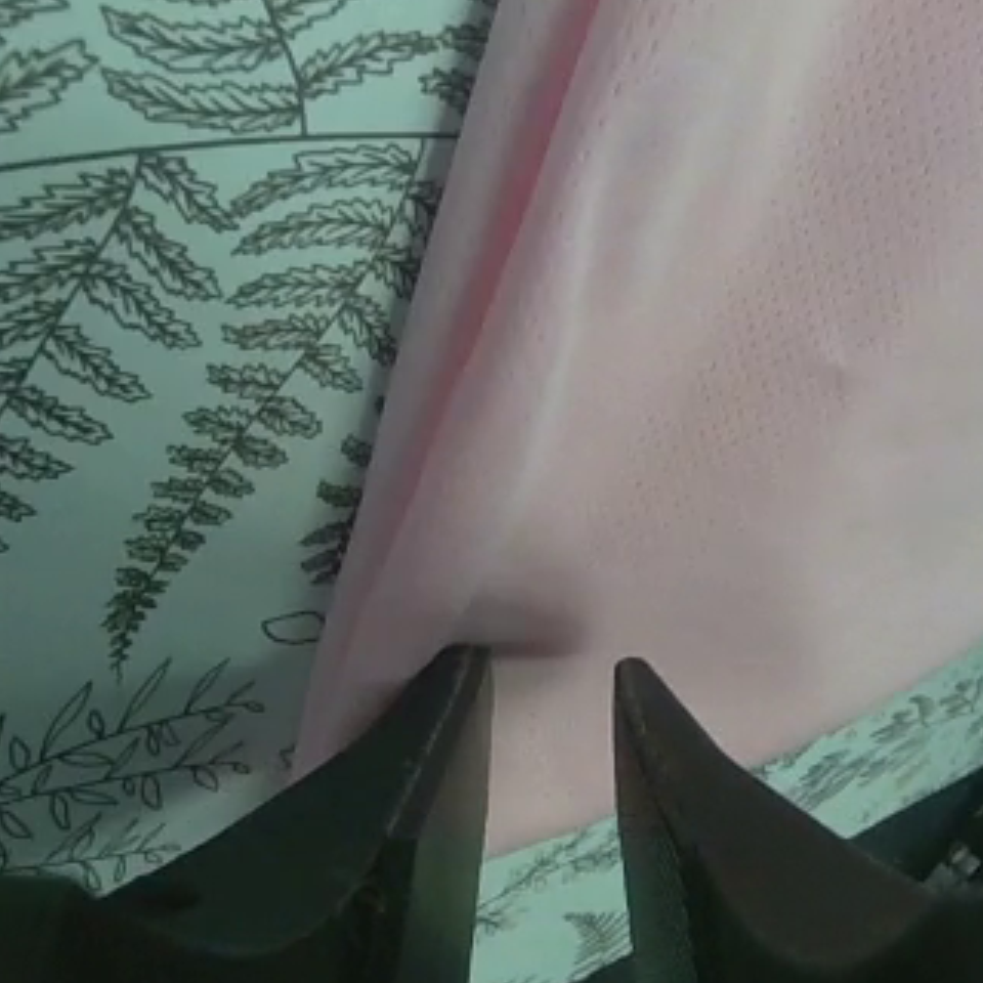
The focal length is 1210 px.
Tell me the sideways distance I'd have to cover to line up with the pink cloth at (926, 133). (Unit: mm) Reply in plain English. Measured sideways from the fingers, the position of the pink cloth at (926, 133) is 44 mm to the right.
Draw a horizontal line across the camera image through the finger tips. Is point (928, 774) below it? Yes.
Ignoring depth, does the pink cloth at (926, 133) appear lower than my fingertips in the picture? No.
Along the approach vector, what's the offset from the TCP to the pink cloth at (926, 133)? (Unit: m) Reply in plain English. Along the tool axis, the pink cloth at (926, 133) sits beyond the tool tip by 0.041 m.
